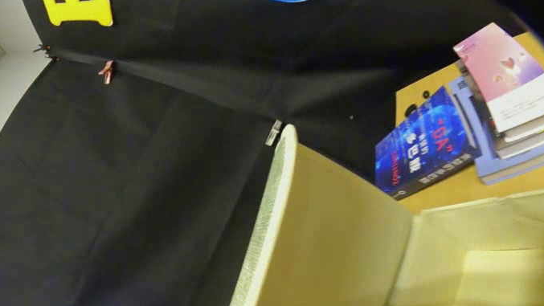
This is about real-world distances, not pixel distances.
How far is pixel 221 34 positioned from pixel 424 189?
0.69 m

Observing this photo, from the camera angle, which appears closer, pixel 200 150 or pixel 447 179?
pixel 447 179

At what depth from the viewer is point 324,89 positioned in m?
0.83

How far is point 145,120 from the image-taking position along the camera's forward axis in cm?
88.5

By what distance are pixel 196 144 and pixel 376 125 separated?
633mm

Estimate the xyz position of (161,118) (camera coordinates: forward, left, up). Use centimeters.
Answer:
(90.1, 39.2, 16.1)

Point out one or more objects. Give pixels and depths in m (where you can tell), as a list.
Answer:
- blue book (423, 145): 0.459 m
- storage box (473, 293)

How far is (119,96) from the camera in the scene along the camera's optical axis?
90.1 cm

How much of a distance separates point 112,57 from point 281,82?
26.10 inches

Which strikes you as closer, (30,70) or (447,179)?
(447,179)

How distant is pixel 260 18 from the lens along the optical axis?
24.55 inches

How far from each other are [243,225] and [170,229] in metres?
0.24

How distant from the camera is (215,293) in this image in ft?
2.42

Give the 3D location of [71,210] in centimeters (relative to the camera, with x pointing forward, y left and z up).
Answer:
(71.5, 70.0, -19.2)

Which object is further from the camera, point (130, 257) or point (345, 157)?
point (345, 157)

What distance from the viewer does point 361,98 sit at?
82.0 centimetres

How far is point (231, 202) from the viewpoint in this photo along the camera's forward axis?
84.7 centimetres

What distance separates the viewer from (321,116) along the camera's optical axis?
3.030ft
